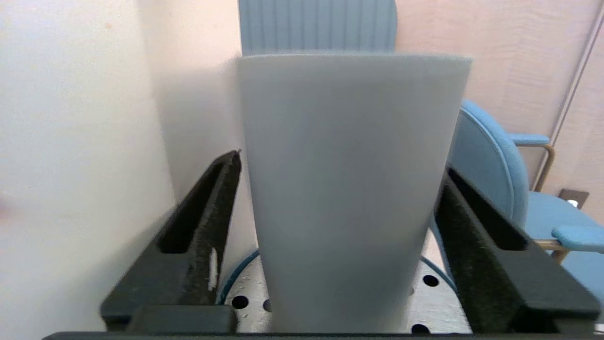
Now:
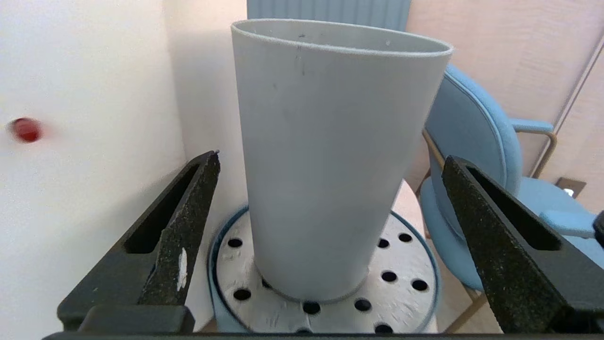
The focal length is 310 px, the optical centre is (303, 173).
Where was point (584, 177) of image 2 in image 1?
[586, 187]
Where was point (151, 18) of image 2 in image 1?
[131, 58]
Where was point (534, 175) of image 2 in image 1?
[536, 189]
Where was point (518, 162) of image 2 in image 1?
[524, 179]
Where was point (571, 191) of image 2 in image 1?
[575, 202]
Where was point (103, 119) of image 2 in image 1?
[75, 179]
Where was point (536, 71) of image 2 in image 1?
[525, 86]
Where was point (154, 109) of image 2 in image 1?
[139, 162]
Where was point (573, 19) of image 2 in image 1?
[555, 35]
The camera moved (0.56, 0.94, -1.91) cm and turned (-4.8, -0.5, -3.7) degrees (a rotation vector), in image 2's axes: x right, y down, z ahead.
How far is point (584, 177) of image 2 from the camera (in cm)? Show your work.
Match in image 1: (586, 187)
Lens distortion: small
Corrected for the turn = (586, 187) rotated by (4.8, 0.5, 3.7) degrees = (590, 179)
Disparity in x = 590 - 584 = 6 px, too small to triangulate
Depth by eye: about 120.1 cm
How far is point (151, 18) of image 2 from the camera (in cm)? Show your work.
Match in image 1: (131, 58)
Lens distortion: small
Corrected for the turn = (131, 58) rotated by (4.8, 0.5, 3.7) degrees = (137, 17)
Disparity in x = 137 - 151 = -14 px
Pixels from centre = 137 - 303 = -166 px
Depth = (focal length * move right - pixels from centre * move ahead) / disparity = (310 * 0.56 - (-166) * (-1.91)) / (-14) = (173.6 - 317.06) / (-14) = -143.46 / (-14) = 10.2 cm
